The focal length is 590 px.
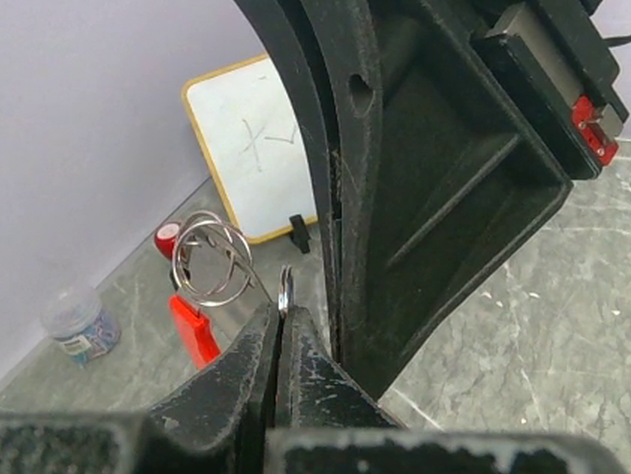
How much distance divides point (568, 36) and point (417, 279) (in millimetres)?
70

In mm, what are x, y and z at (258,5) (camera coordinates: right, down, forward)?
(-15, -61, 156)

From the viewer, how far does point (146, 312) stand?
609 mm

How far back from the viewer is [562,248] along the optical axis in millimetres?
558

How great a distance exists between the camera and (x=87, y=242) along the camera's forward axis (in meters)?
0.666

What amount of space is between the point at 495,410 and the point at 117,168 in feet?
1.591

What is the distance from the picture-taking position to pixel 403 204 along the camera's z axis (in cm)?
15.4

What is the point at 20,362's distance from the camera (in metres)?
0.592

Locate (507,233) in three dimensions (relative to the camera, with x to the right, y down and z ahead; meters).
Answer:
(0.053, -0.001, 0.162)

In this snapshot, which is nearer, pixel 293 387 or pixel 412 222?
pixel 293 387

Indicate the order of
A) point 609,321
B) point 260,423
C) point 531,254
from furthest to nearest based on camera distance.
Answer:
point 531,254, point 609,321, point 260,423

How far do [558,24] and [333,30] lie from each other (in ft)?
0.174

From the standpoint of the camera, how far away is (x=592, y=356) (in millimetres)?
464

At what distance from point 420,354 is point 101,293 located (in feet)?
1.187

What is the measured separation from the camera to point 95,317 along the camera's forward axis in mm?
559

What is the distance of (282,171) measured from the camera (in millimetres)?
644

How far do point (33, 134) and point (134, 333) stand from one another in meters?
0.223

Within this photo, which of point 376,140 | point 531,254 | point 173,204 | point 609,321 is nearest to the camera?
point 376,140

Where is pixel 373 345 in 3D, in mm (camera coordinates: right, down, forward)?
(16, 29, 157)

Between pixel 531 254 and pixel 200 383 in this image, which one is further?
pixel 531 254

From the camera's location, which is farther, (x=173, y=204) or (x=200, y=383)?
(x=173, y=204)

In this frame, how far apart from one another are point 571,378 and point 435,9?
1.301 feet

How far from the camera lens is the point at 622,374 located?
1.463 ft
